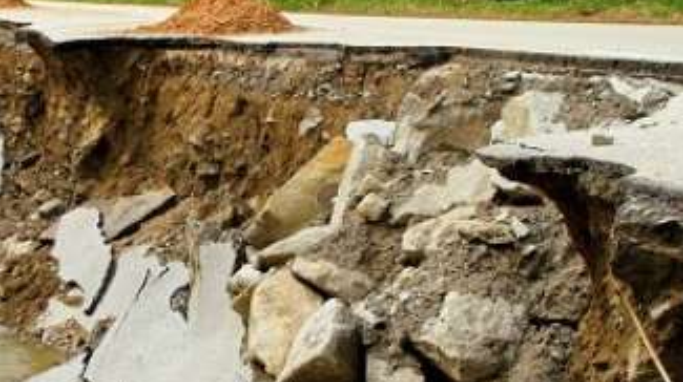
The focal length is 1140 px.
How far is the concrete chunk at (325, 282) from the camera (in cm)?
500.0
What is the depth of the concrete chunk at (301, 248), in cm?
556.6
